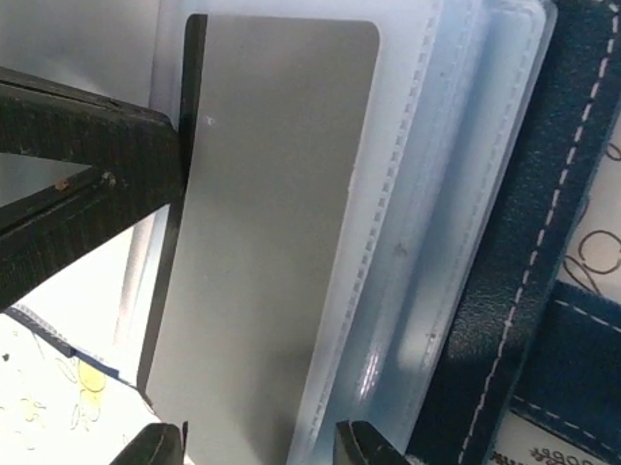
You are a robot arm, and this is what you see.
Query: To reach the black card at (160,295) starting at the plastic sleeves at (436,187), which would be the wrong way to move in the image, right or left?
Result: right
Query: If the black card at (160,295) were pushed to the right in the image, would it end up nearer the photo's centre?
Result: yes
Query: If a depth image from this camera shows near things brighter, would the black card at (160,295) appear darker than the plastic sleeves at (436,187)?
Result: yes
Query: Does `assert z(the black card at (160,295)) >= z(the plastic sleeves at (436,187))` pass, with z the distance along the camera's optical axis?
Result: yes
